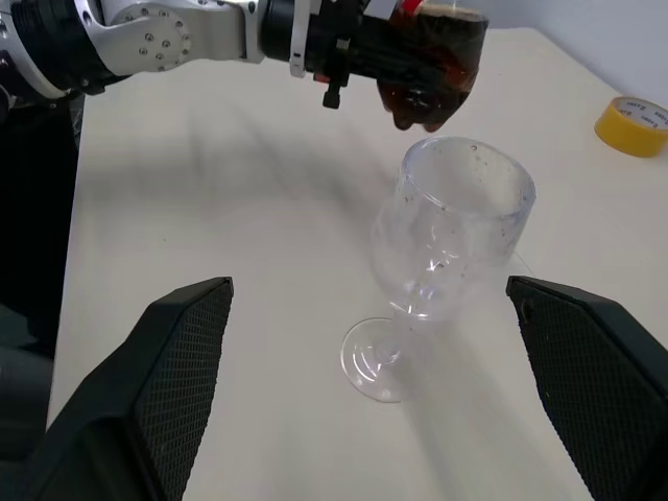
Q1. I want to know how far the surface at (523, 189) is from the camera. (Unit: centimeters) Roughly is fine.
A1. 18 cm

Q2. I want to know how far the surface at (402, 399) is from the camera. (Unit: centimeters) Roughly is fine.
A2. 29 cm

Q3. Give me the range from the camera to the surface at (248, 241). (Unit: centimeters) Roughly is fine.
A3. 37 cm

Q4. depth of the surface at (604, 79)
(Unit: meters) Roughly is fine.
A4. 0.69 m

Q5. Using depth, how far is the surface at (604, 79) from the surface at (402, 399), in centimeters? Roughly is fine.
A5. 69 cm

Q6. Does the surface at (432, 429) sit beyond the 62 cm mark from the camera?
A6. no

